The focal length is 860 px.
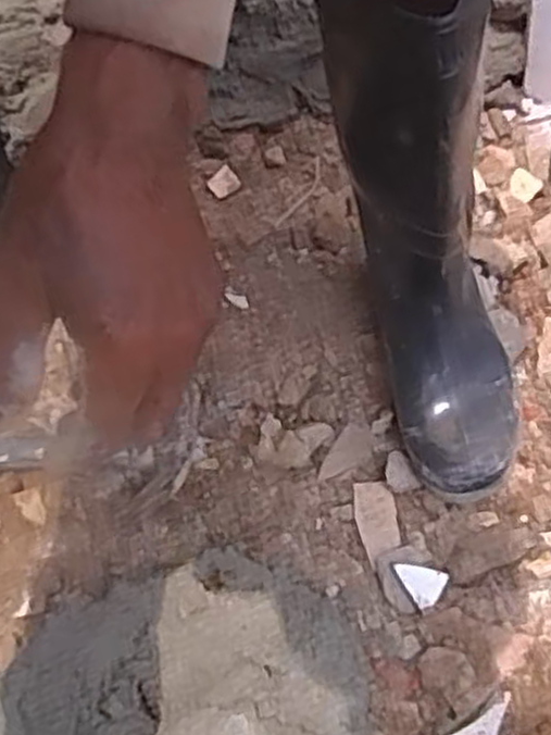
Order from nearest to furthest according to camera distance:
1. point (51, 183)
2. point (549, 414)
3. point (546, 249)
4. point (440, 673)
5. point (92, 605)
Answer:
point (51, 183)
point (440, 673)
point (92, 605)
point (549, 414)
point (546, 249)

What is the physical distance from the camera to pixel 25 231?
0.33 metres

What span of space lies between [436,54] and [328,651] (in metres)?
0.37

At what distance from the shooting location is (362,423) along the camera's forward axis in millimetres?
710

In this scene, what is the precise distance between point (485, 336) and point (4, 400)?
0.43 metres

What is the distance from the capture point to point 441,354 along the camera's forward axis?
65.8 centimetres

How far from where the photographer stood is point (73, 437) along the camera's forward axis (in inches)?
14.13

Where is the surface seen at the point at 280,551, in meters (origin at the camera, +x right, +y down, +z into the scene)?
(0.004, 0.141, 0.648)

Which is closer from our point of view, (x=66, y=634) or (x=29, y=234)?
(x=29, y=234)

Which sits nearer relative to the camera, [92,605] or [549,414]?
[92,605]

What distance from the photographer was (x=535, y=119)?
1.08 m

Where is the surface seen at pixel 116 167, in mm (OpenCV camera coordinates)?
(-56, -70, 323)

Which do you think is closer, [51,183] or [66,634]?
[51,183]

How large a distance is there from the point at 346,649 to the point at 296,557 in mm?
91

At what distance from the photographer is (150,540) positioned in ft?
2.19

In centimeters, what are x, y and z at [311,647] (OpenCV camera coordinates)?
(2.4, 18.8, 56.2)

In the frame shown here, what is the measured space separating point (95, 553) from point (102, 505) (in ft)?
0.14

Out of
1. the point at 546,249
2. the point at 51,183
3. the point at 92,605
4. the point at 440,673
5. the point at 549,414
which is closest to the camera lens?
the point at 51,183

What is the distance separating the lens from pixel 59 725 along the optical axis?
56.6 centimetres

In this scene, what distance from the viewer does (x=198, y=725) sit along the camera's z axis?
53.9 cm

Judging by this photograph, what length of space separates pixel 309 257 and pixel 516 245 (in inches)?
7.55

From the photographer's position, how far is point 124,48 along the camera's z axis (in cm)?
31.0
